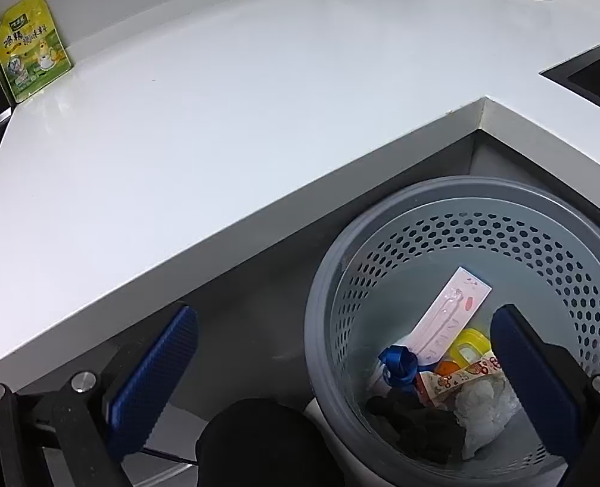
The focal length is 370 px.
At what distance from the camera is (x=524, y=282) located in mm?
334

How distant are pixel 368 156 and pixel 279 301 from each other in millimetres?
151

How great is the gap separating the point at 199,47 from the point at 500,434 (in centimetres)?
62.1

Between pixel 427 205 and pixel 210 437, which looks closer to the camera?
pixel 427 205

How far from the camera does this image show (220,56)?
0.395m

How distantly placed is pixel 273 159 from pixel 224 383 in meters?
0.250

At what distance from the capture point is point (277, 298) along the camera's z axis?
0.316 m

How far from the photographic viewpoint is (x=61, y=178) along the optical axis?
0.927ft

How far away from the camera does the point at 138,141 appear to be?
11.61 inches

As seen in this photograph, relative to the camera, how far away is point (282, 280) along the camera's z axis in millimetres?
302

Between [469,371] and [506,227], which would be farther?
[469,371]

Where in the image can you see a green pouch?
(33, 46)

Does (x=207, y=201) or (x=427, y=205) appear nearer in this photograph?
(x=207, y=201)

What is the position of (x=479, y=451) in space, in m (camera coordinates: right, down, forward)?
(0.192, 0.244, 0.329)

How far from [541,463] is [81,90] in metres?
0.640

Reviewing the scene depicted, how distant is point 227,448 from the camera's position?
0.320 meters

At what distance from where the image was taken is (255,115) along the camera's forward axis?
288 millimetres

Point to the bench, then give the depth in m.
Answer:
[226, 115], 0.297 m

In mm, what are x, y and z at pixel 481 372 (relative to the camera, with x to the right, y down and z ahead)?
(207, 158, 374)
